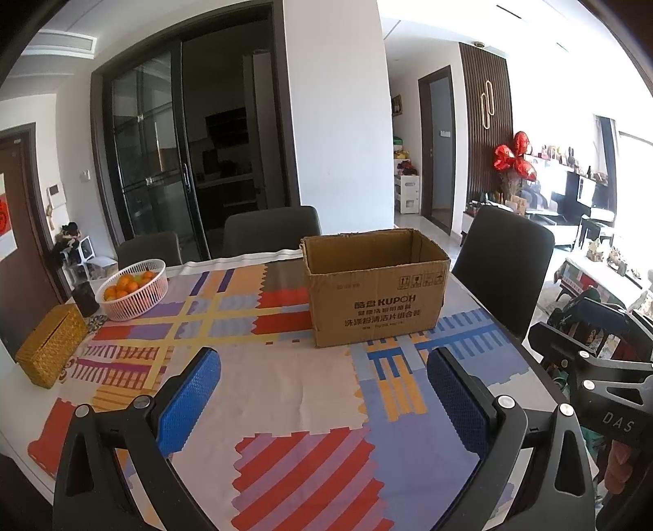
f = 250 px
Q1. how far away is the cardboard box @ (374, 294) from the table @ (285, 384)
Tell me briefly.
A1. Somewhere around 0.197 m.

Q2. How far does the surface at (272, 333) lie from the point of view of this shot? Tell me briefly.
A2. The camera is 0.473 m from the surface at (272, 333).

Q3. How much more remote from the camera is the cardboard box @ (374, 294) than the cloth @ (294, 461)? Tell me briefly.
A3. The cardboard box @ (374, 294) sits 0.126 m further back.

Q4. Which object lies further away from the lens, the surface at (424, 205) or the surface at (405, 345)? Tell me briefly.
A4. The surface at (424, 205), by depth.

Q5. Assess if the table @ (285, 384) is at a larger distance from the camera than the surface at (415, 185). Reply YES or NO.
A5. NO

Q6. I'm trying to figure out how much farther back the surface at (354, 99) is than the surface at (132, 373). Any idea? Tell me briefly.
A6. Estimated 0.834 m.

